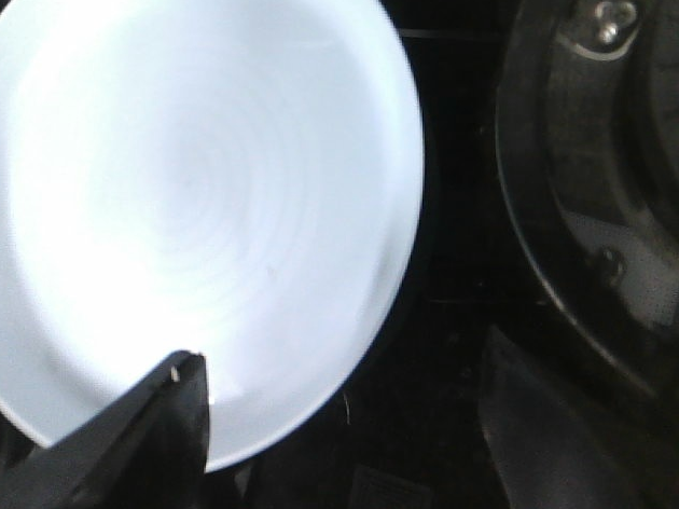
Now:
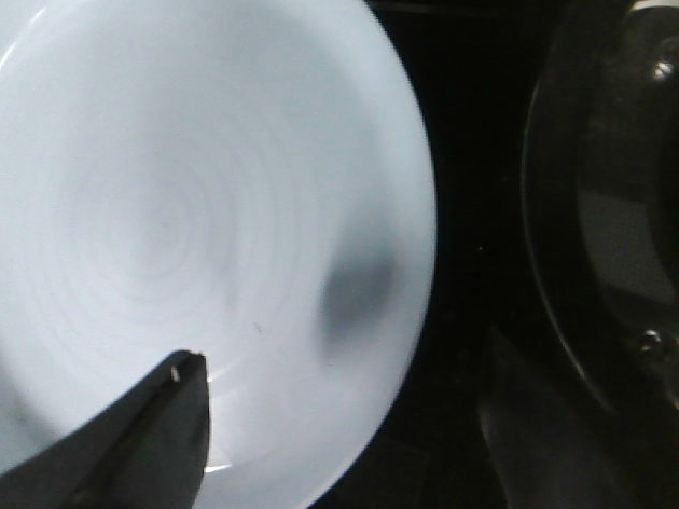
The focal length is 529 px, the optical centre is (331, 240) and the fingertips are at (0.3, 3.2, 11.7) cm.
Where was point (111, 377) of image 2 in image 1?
[135, 322]
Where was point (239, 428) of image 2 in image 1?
[251, 360]
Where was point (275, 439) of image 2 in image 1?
[283, 368]
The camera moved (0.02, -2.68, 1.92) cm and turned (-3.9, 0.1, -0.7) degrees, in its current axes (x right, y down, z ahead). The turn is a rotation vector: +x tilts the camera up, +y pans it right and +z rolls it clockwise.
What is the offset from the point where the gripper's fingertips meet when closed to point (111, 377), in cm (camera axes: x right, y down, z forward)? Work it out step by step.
In image 1: (135, 322)
Lens distortion: small
Corrected for the turn = (135, 322) rotated by (3.9, -0.1, 0.7) degrees = (135, 283)
Disparity in y = 283 - 377 = -94 px
Pixels from centre = 283 - 240 = 43 px
Depth = (focal length · move down - pixels from centre · move ahead) / disparity = (529 · (-2.68) - 43 · 1.92) / (-94) = (-1417.72 - 82.56) / (-94) = -1500.28 / (-94) = 16.0 cm
Right of the camera = (x - centre x) · depth / focal length = (111 - 331) · 16.0 / 529 = -6.7 cm
Down from the camera = (y - centre y) · depth / focal length = (377 - 240) · 16.0 / 529 = 4.1 cm
From the fingertips = (right, down, depth) - fingertips = (-6.7, 4.1, 16.0) - (0.3, 3.2, 11.7) = (-7.0, 0.9, 4.3) cm
Is that point where the fingertips would close? no
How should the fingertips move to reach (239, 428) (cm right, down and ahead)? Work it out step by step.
In image 1: (251, 360)
Lens distortion: small
Corrected for the turn = (251, 360) rotated by (3.9, -0.1, 0.7) degrees = (250, 322)
Disparity in y = 322 - 428 = -106 px
Pixels from centre = 322 - 240 = 82 px
Depth = (focal length · move down - pixels from centre · move ahead) / disparity = (529 · (-2.68) - 82 · 1.92) / (-106) = (-1417.72 - 157.44) / (-106) = -1575.16 / (-106) = 14.9 cm
Right of the camera = (x - centre x) · depth / focal length = (239 - 331) · 14.9 / 529 = -2.6 cm
Down from the camera = (y - centre y) · depth / focal length = (428 - 240) · 14.9 / 529 = 5.3 cm
From the fingertips = (right, down, depth) - fingertips = (-2.6, 5.3, 14.9) - (0.3, 3.2, 11.7) = (-2.9, 2.1, 3.2) cm
Is that point where the fingertips would close? no
